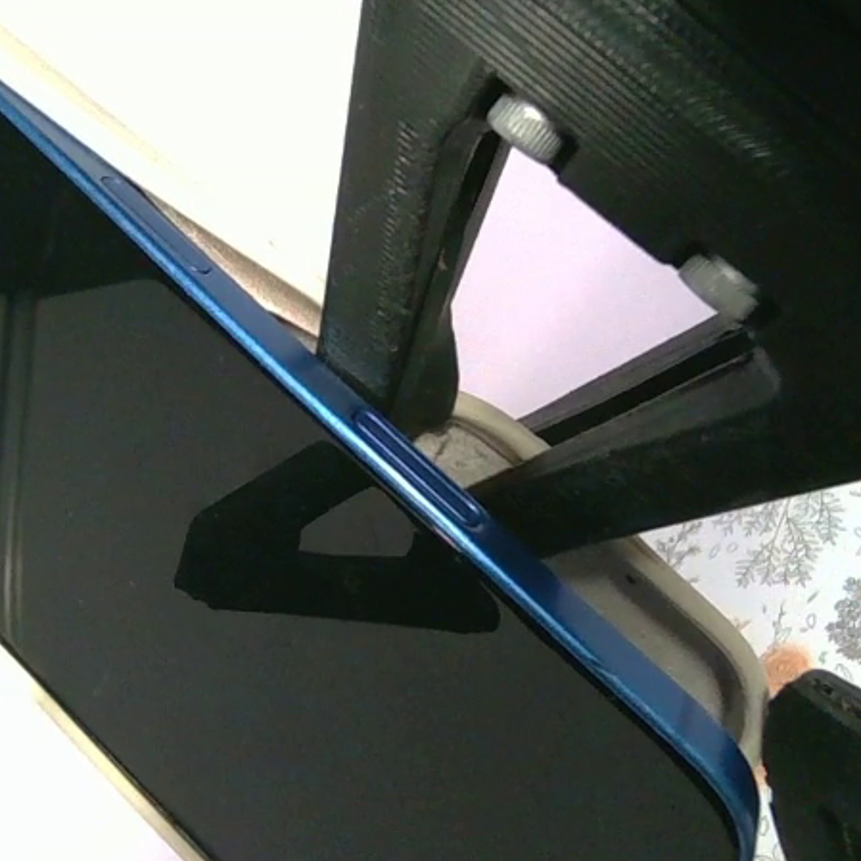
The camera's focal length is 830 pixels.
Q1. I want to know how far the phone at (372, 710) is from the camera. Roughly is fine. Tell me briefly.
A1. Approximately 10 cm.

